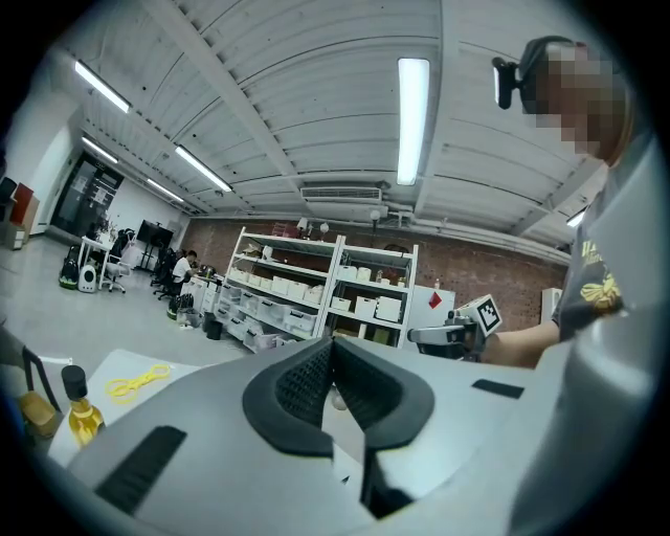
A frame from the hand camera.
[INFO] the surface at (392, 198) depth value: 2.4 metres
[INFO] far object the surface at (226, 161) vs the surface at (215, 138): the surface at (226, 161)
[INFO] depth excess of the surface at (375, 165) over the surface at (416, 152): 0.8 metres
[INFO] viewer distance to the surface at (403, 233): 2.6 metres
[INFO] spatial distance the surface at (416, 152) to the surface at (241, 283): 3.0 metres
[INFO] straight-line distance the surface at (215, 138) to the surface at (392, 198): 3.0 metres
